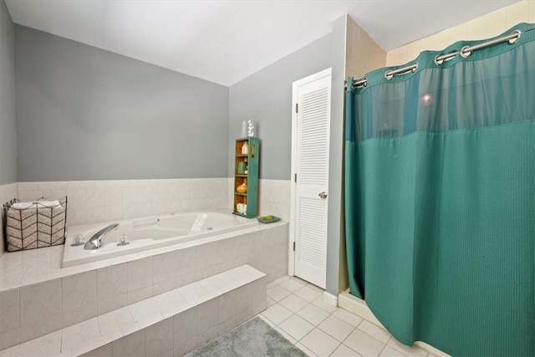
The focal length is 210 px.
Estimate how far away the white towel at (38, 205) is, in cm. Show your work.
Edge pixels: (10, 206), (60, 203)
True span ≈ 40.6 cm
Apparent span = √((60 - 10)² + (206 - 203)²) = 50 px
Distance from the camera = focal length × true span / apparent span = 210 × 40.6 / 50 = 170.5 cm
